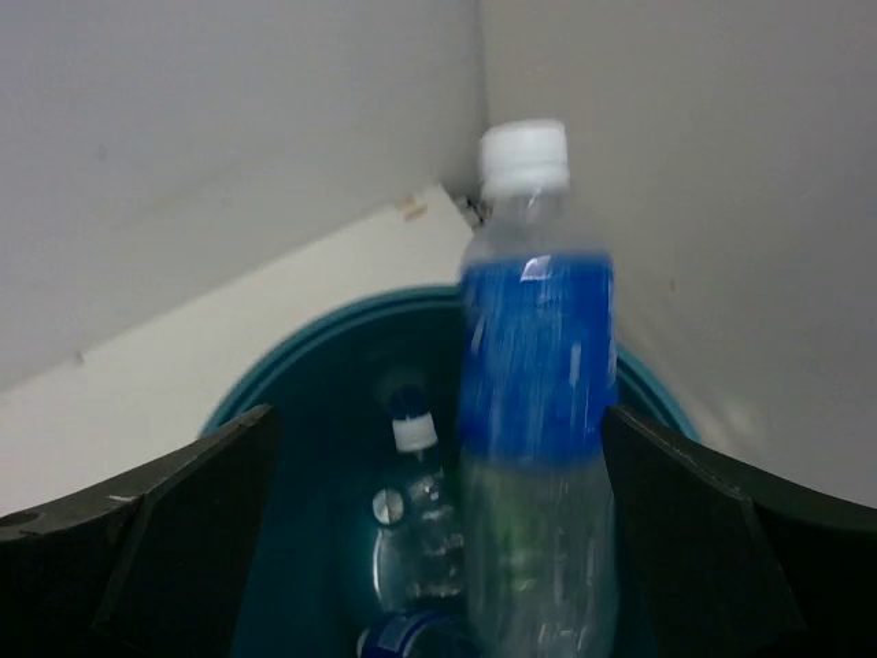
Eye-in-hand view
Which 3D move takes the white cap seen at (415, 435) to the bin seen at (309, 599), stated as camera left/right, up/down and forward/back distances? I need it in centimeters. A rough figure will do. -> 7 centimeters to the left, then 10 centimeters down, then 4 centimeters back
Is the white cap seen at (415, 435) over 7 centimeters across? -> No
